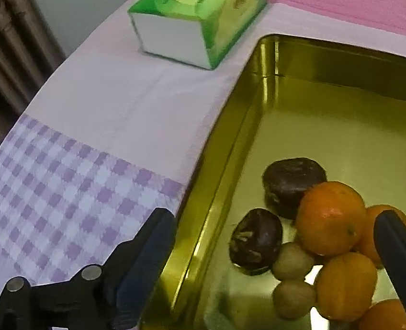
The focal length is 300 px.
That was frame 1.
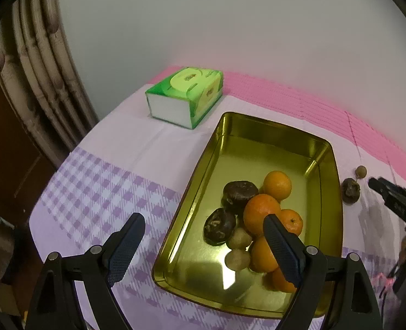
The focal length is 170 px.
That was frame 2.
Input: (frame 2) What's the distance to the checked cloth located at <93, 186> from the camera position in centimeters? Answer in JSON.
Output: {"estimate_cm": 22.1}
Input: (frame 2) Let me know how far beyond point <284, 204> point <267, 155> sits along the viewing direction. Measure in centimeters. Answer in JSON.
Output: {"estimate_cm": 4.7}
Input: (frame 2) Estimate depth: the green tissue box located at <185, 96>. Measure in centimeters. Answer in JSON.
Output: {"estimate_cm": 24.7}
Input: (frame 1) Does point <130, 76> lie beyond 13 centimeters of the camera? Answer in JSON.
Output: {"estimate": true}
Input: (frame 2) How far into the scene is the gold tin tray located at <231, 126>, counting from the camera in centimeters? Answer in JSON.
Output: {"estimate_cm": 25.6}
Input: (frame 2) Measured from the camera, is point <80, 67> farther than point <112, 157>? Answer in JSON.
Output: {"estimate": true}
